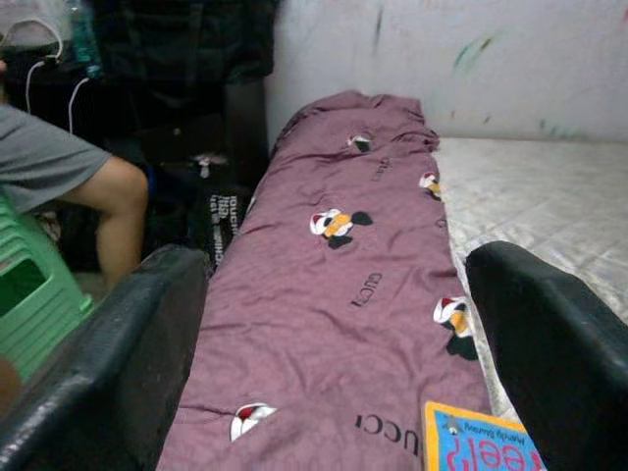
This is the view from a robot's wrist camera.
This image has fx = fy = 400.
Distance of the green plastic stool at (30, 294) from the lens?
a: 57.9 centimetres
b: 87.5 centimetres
b
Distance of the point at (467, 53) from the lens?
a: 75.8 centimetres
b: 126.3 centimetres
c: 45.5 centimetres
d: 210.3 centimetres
b
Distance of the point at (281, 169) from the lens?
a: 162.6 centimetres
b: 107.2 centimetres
b
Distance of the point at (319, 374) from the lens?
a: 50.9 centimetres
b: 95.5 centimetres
a
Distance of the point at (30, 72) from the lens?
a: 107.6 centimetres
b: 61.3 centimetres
a
